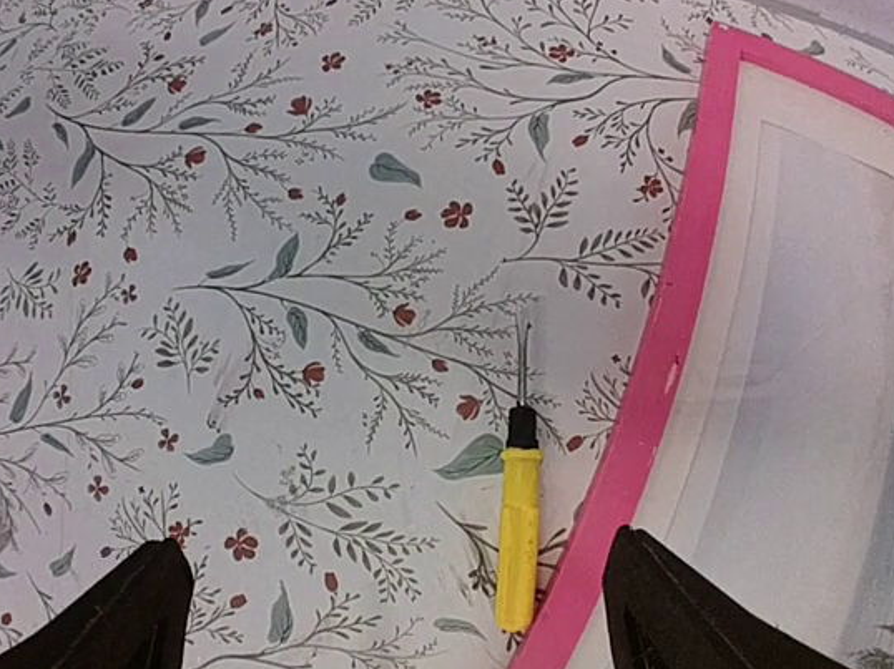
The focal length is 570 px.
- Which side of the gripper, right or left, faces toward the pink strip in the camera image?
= right
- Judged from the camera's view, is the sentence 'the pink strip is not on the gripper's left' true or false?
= true
